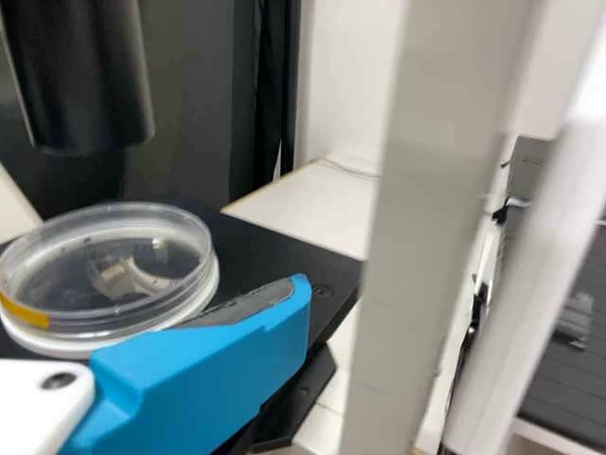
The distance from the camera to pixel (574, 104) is fifteen centimetres.
